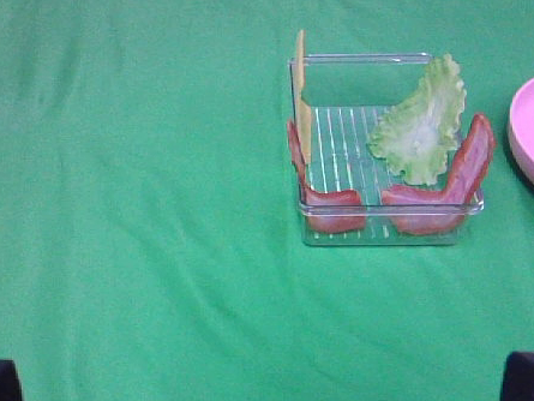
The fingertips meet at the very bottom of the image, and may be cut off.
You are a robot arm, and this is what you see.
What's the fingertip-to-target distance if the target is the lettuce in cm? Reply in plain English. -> About 44.3 centimeters.
